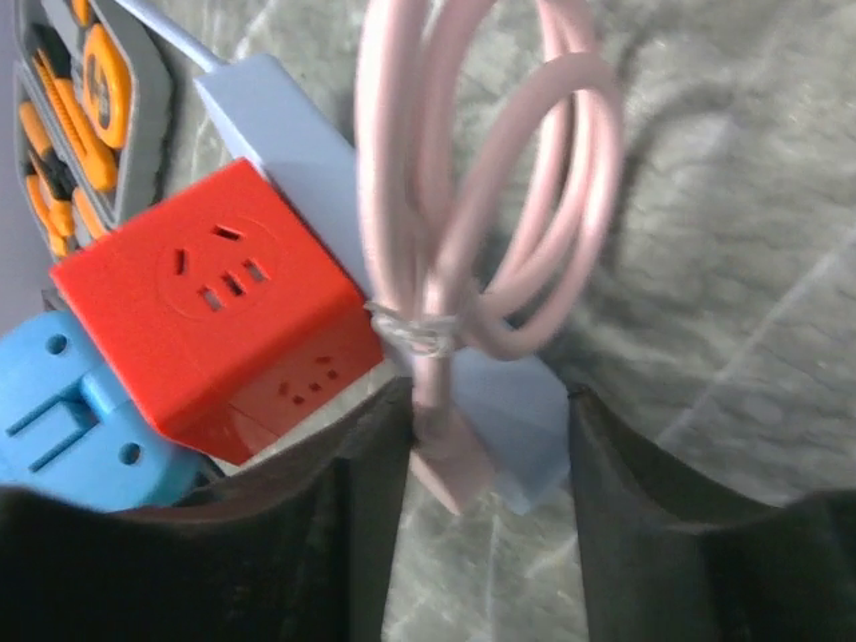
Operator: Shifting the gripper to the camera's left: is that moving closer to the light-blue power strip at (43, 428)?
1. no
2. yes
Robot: 2
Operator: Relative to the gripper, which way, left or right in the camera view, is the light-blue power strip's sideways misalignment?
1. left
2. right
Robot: 1
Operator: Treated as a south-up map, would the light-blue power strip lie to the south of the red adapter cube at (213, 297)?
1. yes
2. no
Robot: 2
